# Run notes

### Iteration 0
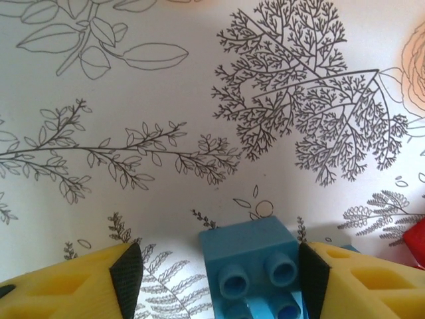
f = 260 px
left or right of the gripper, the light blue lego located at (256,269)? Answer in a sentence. The lateral correction needed for the light blue lego located at (256,269) is to the right.

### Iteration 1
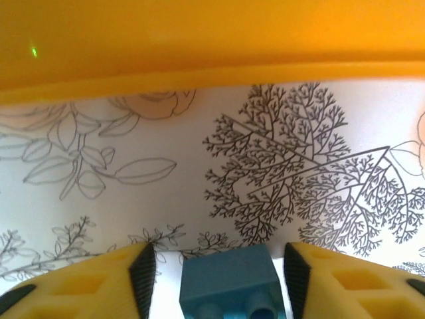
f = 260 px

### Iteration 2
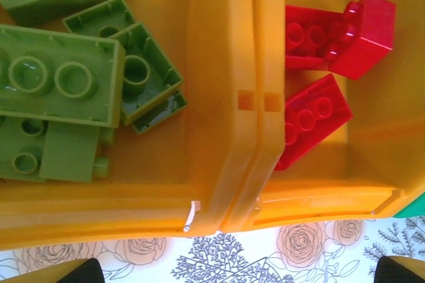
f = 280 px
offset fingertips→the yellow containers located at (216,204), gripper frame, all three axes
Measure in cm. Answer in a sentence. My fingers reach the yellow containers located at (216,204) once I move 0.9cm to the left, 0.5cm up and 3.3cm forward.

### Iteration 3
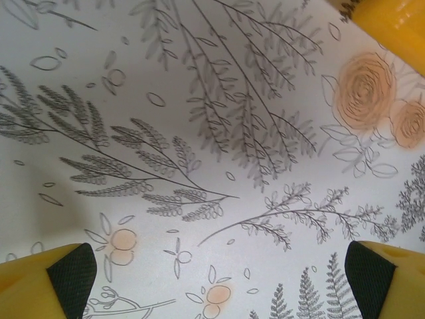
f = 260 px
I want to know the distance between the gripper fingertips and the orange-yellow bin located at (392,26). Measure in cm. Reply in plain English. Distance from the fingertips to the orange-yellow bin located at (392,26): 10.9cm.
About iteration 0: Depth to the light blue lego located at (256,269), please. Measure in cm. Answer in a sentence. The image puts the light blue lego located at (256,269) at a depth of 8.4cm.
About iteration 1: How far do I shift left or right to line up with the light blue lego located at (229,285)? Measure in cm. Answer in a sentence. Centering the tool tip on the light blue lego located at (229,285) calls for a sideways translation of 0.3cm to the right.
